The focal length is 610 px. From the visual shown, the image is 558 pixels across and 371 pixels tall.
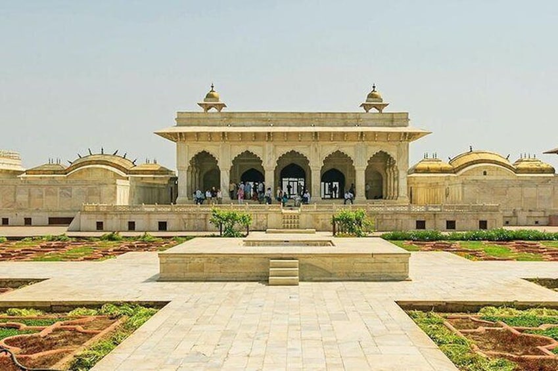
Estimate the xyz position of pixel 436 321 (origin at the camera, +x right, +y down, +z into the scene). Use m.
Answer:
(1.80, 1.55, 6.91)

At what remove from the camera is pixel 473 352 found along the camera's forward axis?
5594mm

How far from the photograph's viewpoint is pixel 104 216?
22.5 metres

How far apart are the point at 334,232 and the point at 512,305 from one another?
10.6m

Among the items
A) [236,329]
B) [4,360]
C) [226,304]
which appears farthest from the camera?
[226,304]

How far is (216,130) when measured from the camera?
85.9 ft

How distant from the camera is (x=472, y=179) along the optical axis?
85.9ft

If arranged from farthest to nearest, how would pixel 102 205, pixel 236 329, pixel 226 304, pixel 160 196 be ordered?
pixel 160 196
pixel 102 205
pixel 226 304
pixel 236 329

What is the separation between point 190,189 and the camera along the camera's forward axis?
2798 centimetres

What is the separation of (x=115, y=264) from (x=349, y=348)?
7.74 metres

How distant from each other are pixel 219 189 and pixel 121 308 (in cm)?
2357

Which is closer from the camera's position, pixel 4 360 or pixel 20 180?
pixel 4 360

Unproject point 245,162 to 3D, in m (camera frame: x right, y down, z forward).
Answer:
(-1.68, -1.16, 30.41)

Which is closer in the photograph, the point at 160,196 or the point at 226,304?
the point at 226,304

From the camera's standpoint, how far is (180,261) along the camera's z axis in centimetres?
994

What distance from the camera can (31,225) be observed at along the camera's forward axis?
24.7 metres

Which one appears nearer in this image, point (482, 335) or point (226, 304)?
point (482, 335)

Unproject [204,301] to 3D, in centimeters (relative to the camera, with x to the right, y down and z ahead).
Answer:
(-98, 153, 800)

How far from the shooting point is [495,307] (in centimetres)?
774

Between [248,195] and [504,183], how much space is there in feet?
36.7

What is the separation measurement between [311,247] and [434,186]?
20.9 meters

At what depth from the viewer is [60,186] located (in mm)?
24781

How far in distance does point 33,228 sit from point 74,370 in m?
19.6
